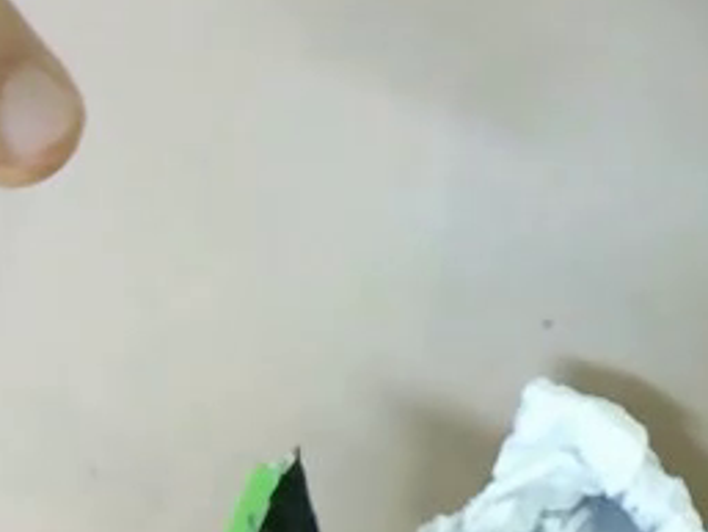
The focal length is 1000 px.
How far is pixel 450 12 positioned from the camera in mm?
164

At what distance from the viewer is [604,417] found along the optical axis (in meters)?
0.147

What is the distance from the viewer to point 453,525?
0.501ft

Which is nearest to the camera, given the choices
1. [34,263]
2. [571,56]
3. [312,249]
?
[571,56]

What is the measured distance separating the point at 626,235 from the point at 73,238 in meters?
0.110

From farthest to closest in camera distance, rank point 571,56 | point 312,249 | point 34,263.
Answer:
point 34,263, point 312,249, point 571,56

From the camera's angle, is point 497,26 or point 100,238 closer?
point 497,26

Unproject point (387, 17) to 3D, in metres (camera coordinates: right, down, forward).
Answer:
(0.005, -0.042, 0.169)

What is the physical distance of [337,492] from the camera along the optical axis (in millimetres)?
185

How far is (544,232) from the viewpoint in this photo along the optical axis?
163mm

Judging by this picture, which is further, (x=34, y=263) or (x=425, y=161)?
(x=34, y=263)

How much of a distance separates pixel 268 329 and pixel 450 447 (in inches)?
1.56

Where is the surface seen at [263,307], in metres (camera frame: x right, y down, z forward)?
(-0.017, 0.008, 0.185)

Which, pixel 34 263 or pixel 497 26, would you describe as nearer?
pixel 497 26

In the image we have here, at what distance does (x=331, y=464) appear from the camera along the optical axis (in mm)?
185

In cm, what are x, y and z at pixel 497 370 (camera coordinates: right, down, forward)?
(2.4, 1.8, 17.0)

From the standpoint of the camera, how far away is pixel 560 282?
16.3 cm

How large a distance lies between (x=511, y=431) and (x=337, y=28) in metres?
0.076

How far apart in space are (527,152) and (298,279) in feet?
0.156

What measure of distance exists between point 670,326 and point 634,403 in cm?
1.4

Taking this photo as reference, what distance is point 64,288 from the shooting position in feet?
0.668

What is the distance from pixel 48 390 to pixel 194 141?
6.5 cm

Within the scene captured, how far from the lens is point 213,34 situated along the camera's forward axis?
0.598ft
